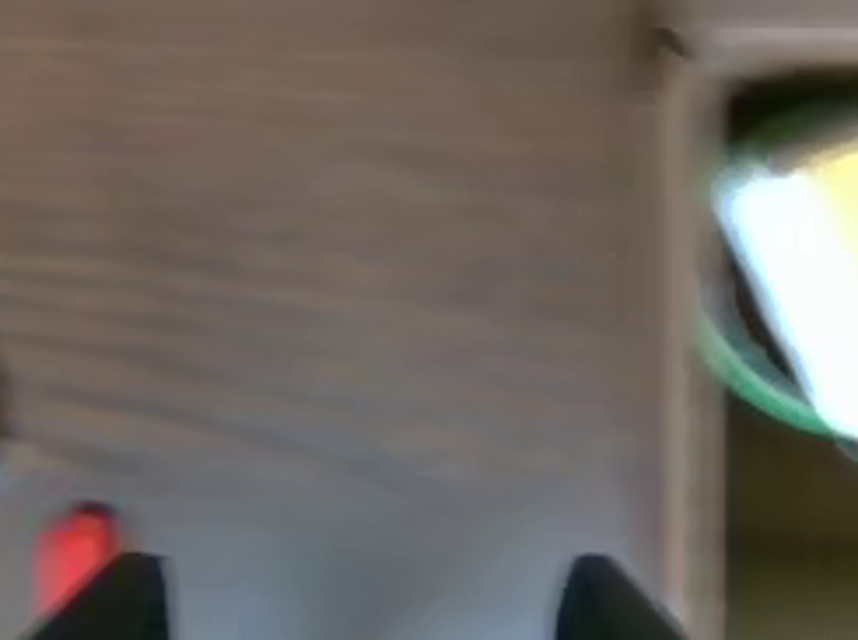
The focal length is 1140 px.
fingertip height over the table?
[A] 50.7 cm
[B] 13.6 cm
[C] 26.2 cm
[C]

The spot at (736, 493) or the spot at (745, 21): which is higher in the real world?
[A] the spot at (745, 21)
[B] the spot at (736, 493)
[A]

